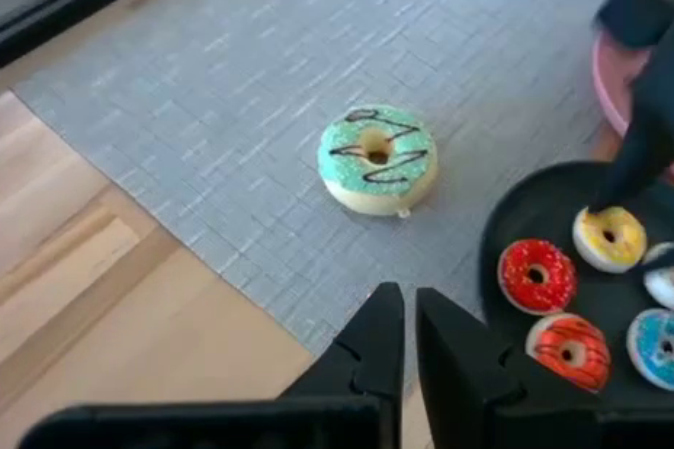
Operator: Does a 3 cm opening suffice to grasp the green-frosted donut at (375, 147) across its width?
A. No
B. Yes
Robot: A.
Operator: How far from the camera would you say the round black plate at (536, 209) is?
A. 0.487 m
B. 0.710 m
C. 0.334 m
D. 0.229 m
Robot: C.
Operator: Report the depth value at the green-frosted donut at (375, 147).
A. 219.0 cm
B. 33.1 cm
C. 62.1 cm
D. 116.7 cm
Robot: B.
